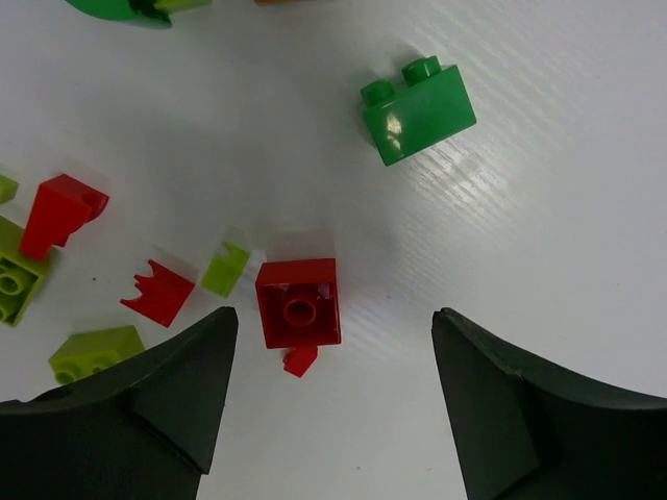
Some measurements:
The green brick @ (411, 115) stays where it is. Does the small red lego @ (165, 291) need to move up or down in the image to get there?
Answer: up
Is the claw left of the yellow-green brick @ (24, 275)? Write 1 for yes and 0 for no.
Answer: 0
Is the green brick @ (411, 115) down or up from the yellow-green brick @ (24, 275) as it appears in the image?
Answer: up
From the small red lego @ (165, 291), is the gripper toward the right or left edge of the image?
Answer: right
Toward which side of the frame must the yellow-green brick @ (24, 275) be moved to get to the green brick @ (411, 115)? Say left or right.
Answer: right
